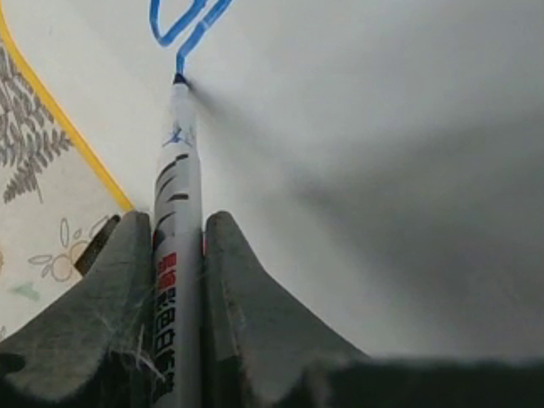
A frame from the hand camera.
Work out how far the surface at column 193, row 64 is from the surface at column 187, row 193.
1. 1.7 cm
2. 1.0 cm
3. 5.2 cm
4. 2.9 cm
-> 3. 5.2 cm
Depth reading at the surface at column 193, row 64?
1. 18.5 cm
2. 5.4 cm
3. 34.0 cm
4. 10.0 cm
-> 1. 18.5 cm
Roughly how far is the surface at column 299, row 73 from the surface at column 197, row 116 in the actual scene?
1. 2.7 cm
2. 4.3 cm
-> 2. 4.3 cm
